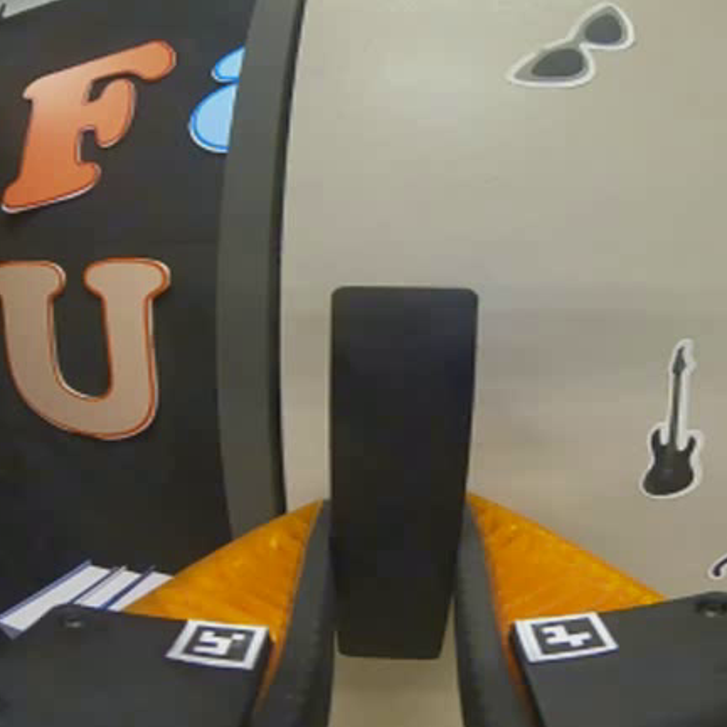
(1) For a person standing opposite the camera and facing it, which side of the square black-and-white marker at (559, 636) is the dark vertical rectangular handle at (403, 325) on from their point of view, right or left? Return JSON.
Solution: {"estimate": "right"}
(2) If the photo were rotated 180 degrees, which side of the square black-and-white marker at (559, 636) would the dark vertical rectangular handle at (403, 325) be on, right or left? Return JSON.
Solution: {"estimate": "right"}
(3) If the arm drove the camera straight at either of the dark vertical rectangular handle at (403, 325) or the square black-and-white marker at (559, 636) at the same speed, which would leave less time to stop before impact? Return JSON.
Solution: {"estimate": "the square black-and-white marker"}
